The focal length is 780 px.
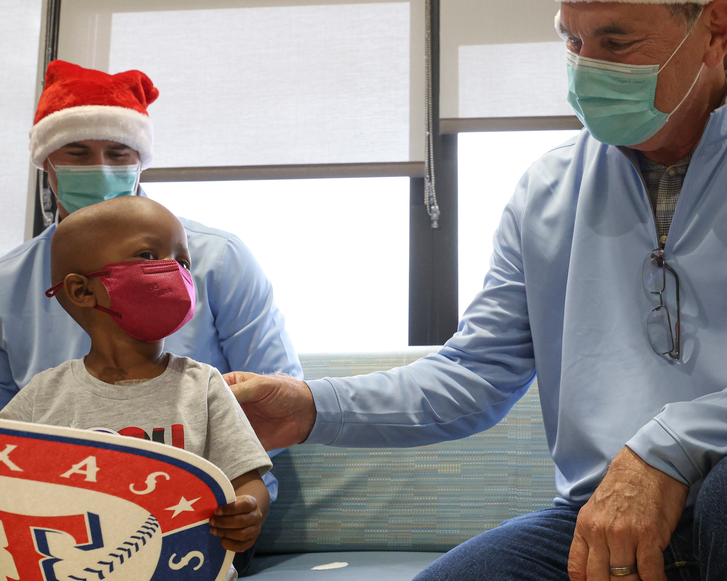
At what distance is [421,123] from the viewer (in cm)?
277

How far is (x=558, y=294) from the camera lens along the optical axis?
4.48 ft

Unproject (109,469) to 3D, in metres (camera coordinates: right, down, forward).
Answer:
(-0.23, 0.17, 0.73)

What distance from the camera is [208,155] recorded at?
9.26 ft

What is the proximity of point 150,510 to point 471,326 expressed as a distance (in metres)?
0.80

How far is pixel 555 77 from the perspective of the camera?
2.71 meters

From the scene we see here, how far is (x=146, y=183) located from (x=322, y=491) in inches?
60.4

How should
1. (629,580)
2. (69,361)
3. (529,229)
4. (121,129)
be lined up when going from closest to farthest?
(629,580) < (69,361) < (529,229) < (121,129)

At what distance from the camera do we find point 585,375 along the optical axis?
1.26m

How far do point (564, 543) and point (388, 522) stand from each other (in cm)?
74

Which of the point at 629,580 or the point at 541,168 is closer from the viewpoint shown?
the point at 629,580

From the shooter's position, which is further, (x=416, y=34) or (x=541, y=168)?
(x=416, y=34)

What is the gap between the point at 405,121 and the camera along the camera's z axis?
2770 mm

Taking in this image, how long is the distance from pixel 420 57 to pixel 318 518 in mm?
1741

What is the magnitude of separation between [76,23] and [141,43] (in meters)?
0.29

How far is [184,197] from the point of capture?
291 centimetres

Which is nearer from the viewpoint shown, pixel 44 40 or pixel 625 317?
pixel 625 317

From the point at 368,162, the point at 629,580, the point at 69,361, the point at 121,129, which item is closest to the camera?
the point at 629,580

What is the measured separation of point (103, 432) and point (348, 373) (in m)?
1.23

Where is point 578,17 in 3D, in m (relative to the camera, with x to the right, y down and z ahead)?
(0.37, -0.47, 1.35)

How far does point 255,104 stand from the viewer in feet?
9.31

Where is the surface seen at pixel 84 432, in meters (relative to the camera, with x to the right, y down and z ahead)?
(-0.25, 0.13, 0.71)

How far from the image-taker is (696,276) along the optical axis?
48.5 inches
